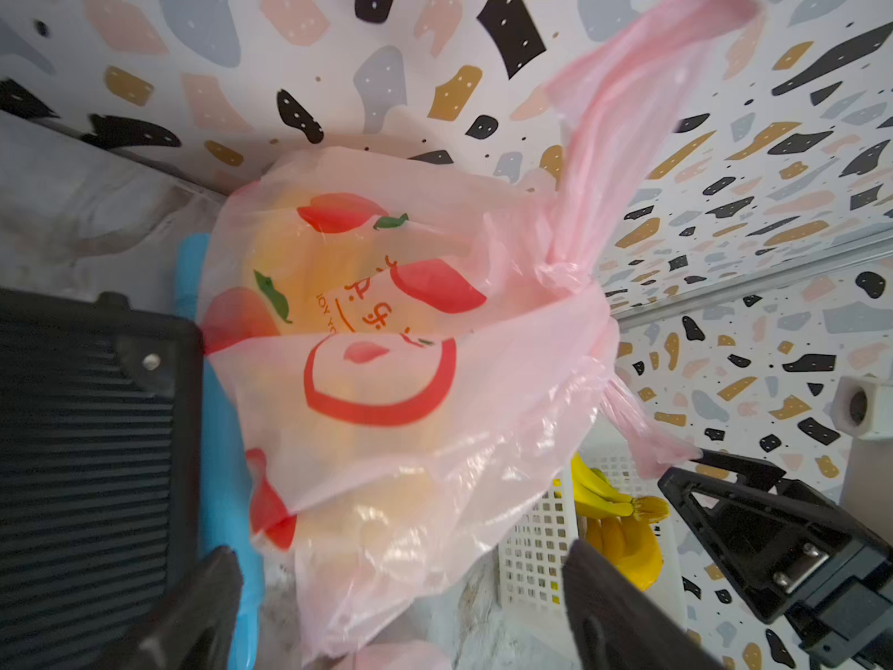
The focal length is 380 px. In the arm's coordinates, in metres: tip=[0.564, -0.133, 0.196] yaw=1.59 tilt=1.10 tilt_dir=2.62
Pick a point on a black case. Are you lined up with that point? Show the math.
Black case: at (37, 438)
Spot straight below the gripper: (249, 546)
Gap right in the image: about -0.073 m
Gap up in the image: about 0.034 m
Image right, in the arm's axes = (cos(yaw), sin(yaw)) = (cos(1.59), sin(1.59)) = (-0.019, 1.000)
Image up, in the arm's axes = (-sin(yaw), cos(yaw)) = (-1.000, -0.019)
Move = gap right * image right + gap up * image up = -0.073 * (-0.019, 1.000) + 0.034 * (-1.000, -0.019) = (-0.033, -0.074) m
Target = tip + move = (0.564, -0.133) + (-0.033, -0.074) = (0.531, -0.207) m
Length of the move = sqrt((-0.033)^2 + (-0.074)^2) = 0.081 m
Lined up (within 0.02 m)? 0.081 >= 0.02, so no
